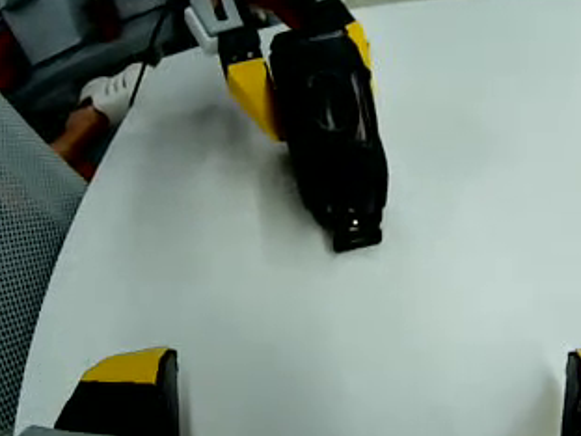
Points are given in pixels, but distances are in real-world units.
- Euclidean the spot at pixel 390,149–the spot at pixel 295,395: 16.1 centimeters
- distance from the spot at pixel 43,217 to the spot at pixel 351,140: 23.8 centimeters
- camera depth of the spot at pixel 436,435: 11.9 centimeters
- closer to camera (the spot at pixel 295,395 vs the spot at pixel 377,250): The spot at pixel 295,395
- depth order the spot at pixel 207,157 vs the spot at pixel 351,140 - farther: The spot at pixel 207,157
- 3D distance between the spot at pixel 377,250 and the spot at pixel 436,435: 9.2 centimeters
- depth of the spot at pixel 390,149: 24.0 centimeters
